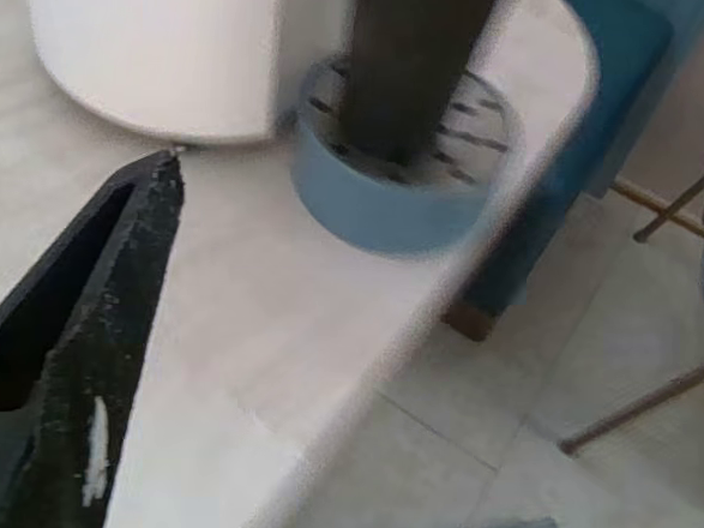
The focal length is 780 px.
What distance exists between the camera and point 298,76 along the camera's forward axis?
447 millimetres

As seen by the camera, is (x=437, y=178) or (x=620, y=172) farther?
(x=620, y=172)

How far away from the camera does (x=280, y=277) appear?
1.401ft

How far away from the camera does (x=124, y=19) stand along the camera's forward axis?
0.399 meters

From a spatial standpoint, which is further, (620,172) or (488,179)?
(620,172)

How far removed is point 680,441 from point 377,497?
52.1cm

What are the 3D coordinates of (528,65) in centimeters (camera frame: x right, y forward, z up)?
(13.5, 58.7, 15.2)

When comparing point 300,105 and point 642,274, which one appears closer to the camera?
point 300,105

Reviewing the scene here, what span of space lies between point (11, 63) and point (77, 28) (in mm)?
117

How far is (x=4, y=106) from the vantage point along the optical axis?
1.585 feet

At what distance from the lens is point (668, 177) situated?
4.955 feet

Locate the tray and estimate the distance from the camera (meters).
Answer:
[386, 201], 0.412 meters

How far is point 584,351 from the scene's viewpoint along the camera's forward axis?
1.377m

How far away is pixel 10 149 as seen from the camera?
0.460m

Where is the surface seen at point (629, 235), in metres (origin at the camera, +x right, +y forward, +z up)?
(0.560, 1.566, 0.058)

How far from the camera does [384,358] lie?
1.327 feet

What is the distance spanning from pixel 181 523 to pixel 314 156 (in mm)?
193

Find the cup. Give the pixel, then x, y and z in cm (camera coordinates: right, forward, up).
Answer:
(422, 21), at (3.2, 35.0, 11.1)

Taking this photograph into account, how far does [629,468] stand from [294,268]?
99.7cm
